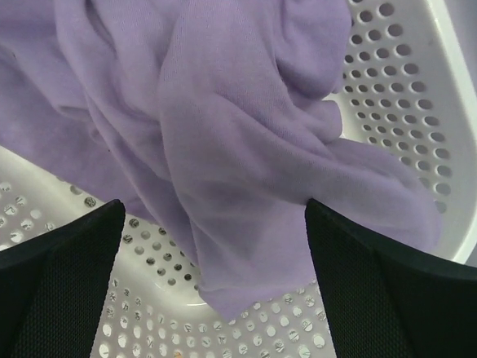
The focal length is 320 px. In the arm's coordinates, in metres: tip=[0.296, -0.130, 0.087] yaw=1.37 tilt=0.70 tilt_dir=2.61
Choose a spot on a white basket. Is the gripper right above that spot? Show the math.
White basket: at (10, 201)
Where the gripper would land: (213, 207)
Gap right in the picture: about -0.100 m
Gap up in the picture: about -0.004 m
Picture right, in the arm's axes = (cos(yaw), sin(yaw)) = (cos(1.37), sin(1.37)) = (0.199, 0.980)
Picture up, in the arm's axes = (-sin(yaw), cos(yaw)) = (-0.980, 0.199)
Move = gap right * picture right + gap up * picture up = -0.100 * (0.199, 0.980) + (-0.004) * (-0.980, 0.199) = (-0.016, -0.099) m
Goal = tip + move = (0.296, -0.130) + (-0.016, -0.099) = (0.280, -0.229) m
Distance to move = sqrt((-0.016)^2 + (-0.099)^2) = 0.100 m
Lined up (within 0.02 m)? 0.100 >= 0.02, so no
